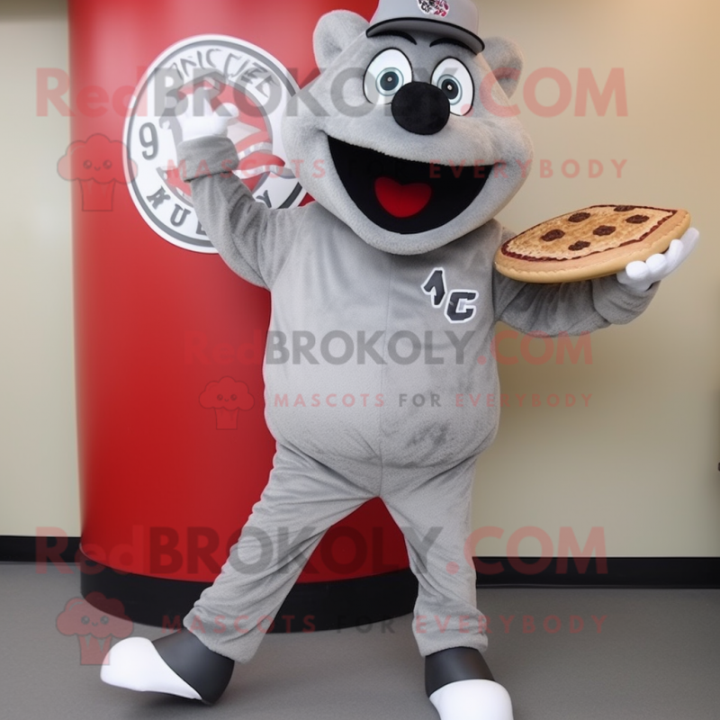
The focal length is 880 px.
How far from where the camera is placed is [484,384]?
4.95 feet

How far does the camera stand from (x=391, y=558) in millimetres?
1892

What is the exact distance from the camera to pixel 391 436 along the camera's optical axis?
1.44 meters

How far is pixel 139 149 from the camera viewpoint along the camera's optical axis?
5.82 ft

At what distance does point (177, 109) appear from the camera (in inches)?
68.7

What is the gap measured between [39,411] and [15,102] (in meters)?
0.78

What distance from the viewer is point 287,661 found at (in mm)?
1691

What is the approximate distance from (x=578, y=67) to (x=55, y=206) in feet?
4.39

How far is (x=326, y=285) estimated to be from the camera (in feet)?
4.92

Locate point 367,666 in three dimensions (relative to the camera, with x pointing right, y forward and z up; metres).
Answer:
(0.01, 1.68, -0.58)

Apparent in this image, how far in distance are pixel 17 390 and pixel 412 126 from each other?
1398mm

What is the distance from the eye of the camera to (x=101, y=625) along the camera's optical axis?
6.08 feet

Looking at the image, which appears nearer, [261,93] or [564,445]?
[261,93]

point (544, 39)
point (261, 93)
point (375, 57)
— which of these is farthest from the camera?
point (544, 39)

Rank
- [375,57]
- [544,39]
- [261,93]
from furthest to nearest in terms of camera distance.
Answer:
[544,39]
[261,93]
[375,57]

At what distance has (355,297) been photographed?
58.2 inches

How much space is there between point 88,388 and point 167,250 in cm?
37

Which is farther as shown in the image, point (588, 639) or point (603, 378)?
point (603, 378)

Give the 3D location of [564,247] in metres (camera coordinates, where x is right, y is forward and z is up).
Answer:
(0.33, 1.42, 0.18)

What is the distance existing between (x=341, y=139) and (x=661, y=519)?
4.38 feet

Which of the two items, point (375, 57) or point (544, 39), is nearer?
point (375, 57)

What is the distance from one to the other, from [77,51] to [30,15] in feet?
1.42

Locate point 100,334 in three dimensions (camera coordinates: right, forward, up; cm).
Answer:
(-55, 187, 5)
